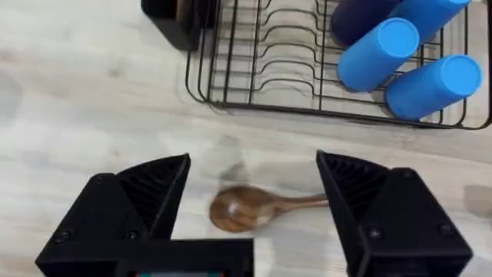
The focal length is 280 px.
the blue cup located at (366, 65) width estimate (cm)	5.9
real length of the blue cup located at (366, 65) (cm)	11.6
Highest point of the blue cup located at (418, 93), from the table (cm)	12.7
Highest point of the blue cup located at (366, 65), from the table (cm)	12.7
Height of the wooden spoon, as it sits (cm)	2.0
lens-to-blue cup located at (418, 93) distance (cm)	36.4
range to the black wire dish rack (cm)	45.8
